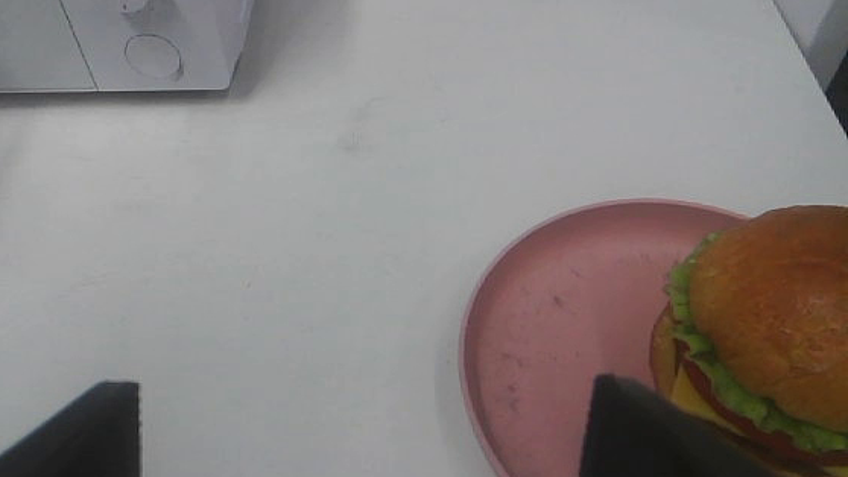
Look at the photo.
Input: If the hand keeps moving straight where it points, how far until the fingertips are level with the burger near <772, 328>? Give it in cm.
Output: 13.2 cm
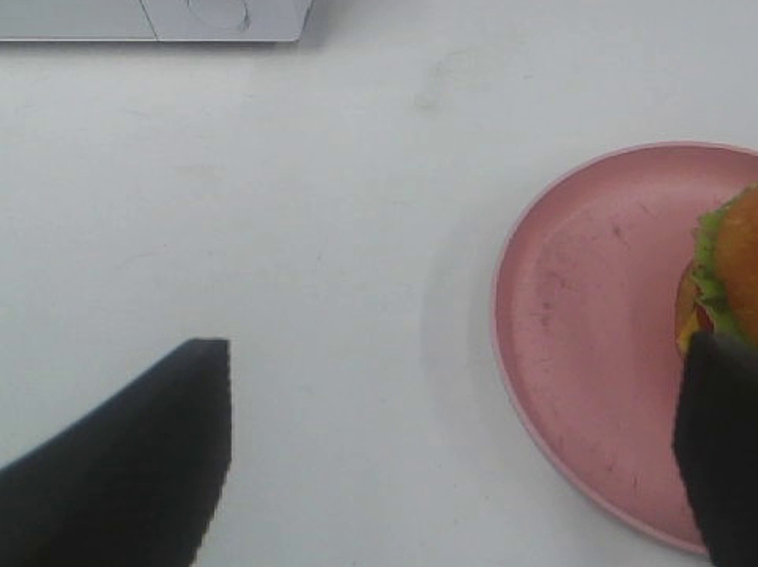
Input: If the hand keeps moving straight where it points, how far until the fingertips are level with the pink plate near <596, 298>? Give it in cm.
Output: 25.0 cm
